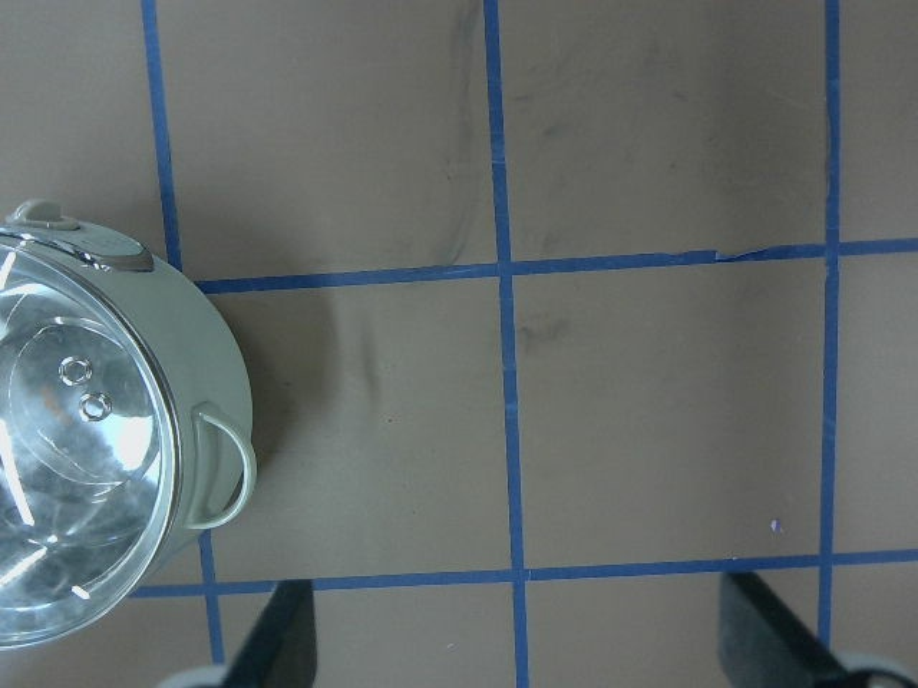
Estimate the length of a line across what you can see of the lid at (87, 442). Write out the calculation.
Actual span ≈ 19.9 cm
Endpoints: (87, 284), (87, 622)
Span in pixels = 622 − 284 = 338 px
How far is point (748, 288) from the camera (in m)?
0.48
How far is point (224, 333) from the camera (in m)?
0.45
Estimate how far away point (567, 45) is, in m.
0.46
